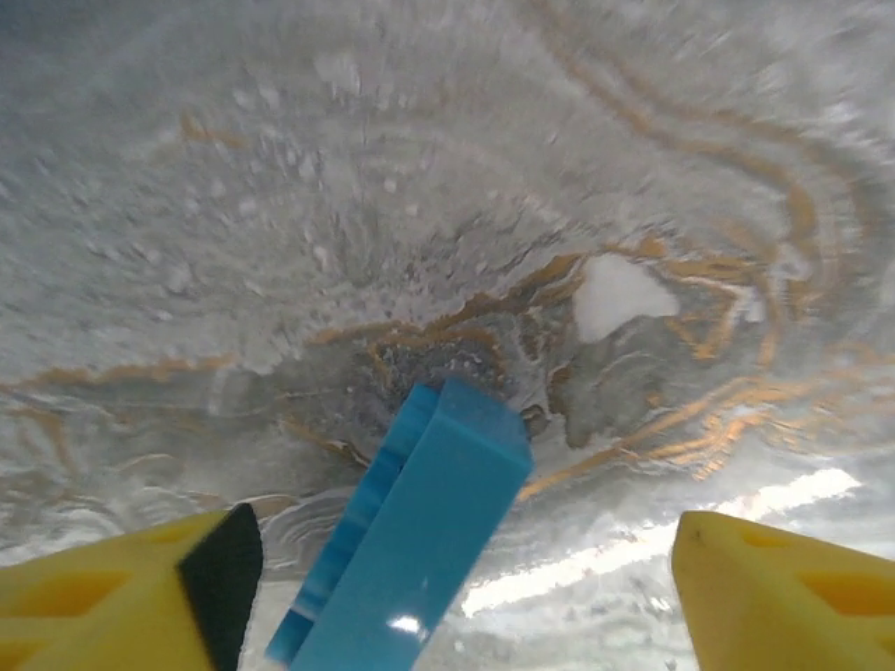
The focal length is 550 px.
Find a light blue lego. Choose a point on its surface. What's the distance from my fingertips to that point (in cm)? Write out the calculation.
Where the fingertips would meet: at (462, 542), depth ≈ 9.3 cm
Light blue lego: at (445, 475), depth ≈ 9.2 cm
Ahead = object depth - fingertip depth = 9.2 - 9.3 = -0.1 cm
Right of the fingertips ≈ -0.3 cm
Down from the fingertips ≈ -1.2 cm
Straight-line distance = sqrt(ahead^2 + right^2 + down^2) = sqrt((-0.1)^2 + (-0.3)^2 + (-1.2)^2) = 1.2 cm
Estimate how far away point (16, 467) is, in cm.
12.9
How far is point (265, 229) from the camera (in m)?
0.119
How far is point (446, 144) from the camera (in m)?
0.115
